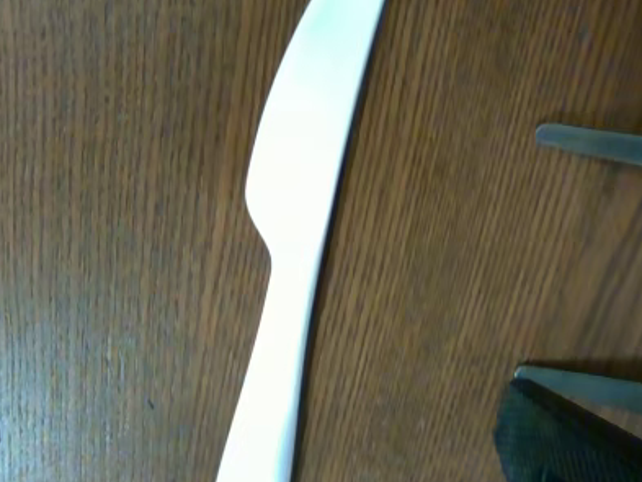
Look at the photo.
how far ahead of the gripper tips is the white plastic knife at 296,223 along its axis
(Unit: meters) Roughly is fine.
0.05 m
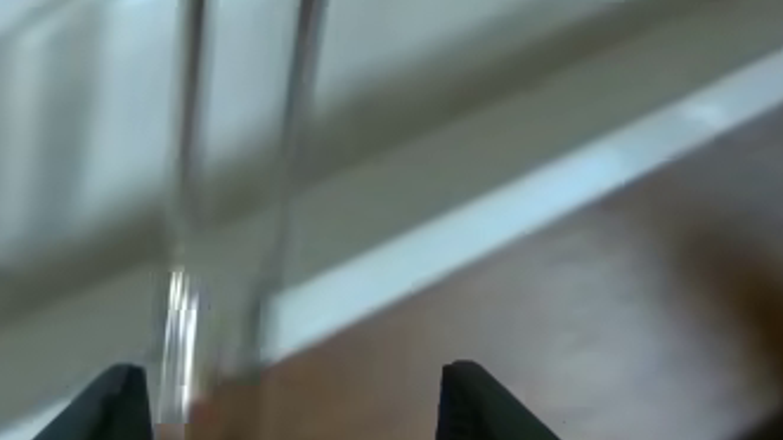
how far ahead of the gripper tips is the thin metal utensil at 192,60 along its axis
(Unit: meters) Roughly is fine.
0.15 m
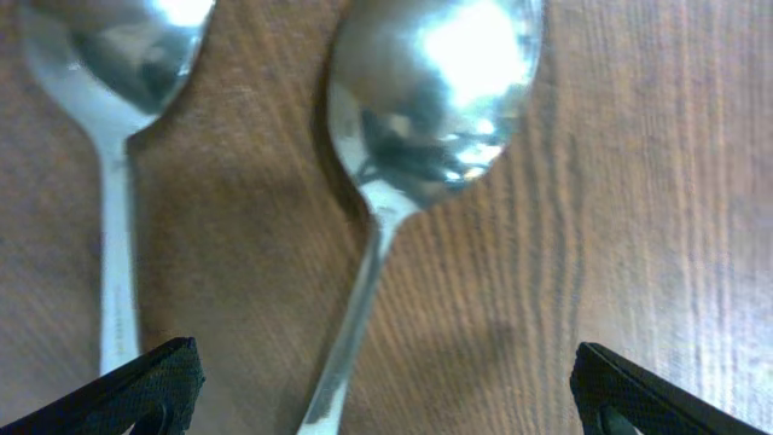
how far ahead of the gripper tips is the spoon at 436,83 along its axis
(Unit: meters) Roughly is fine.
0.02 m
